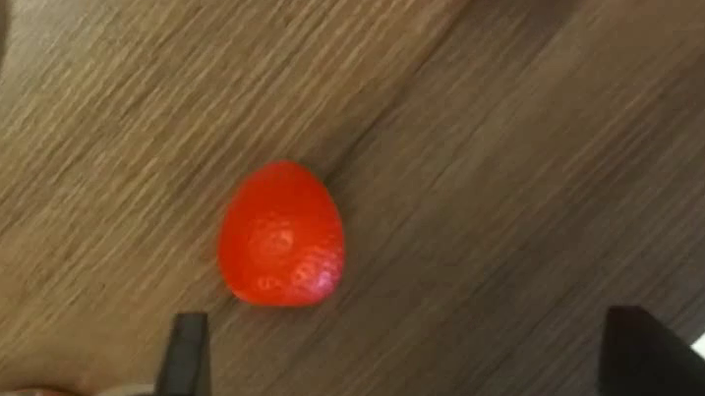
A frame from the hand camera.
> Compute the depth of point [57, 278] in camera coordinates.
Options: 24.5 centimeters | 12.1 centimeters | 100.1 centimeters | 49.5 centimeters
24.5 centimeters
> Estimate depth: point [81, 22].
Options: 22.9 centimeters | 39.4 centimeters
22.9 centimeters
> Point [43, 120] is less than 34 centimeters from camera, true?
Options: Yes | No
Yes
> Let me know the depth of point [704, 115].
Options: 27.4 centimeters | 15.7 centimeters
27.4 centimeters
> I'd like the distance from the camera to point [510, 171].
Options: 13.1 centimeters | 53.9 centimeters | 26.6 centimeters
26.6 centimeters
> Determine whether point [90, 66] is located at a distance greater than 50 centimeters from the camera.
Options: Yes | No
No
